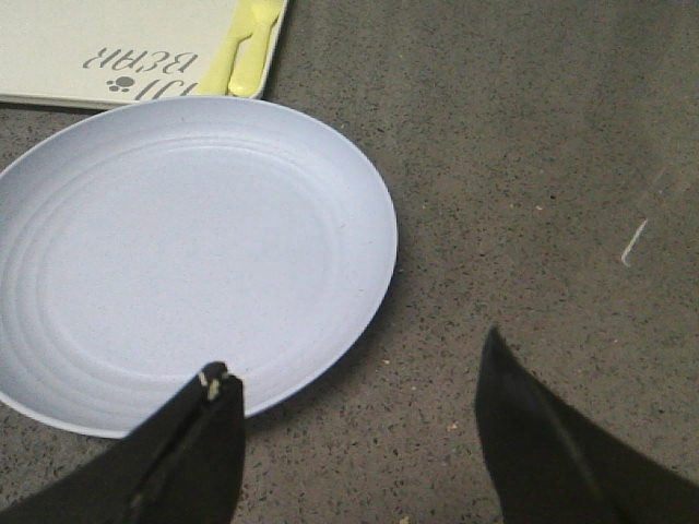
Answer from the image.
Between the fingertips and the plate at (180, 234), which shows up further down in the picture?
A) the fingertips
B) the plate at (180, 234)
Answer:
A
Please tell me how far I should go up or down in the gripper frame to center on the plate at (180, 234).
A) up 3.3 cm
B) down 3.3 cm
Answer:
B
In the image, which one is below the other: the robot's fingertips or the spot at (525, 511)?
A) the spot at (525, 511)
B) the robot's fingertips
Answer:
A
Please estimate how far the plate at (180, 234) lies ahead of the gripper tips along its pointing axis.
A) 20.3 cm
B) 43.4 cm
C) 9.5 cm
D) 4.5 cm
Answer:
A
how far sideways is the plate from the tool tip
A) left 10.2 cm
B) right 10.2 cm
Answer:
A
